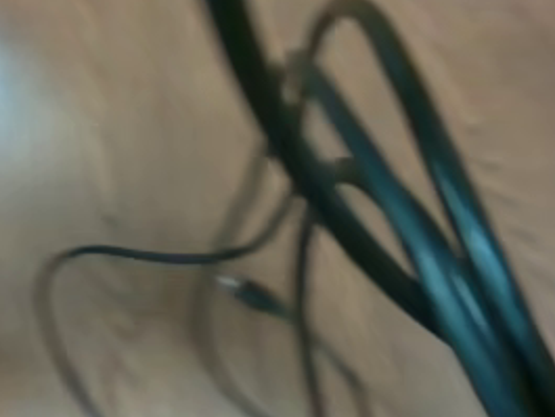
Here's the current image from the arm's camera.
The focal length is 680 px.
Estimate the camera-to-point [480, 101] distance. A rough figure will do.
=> 537 millimetres
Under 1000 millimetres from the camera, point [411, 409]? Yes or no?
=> yes
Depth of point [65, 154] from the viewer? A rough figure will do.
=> 568 millimetres
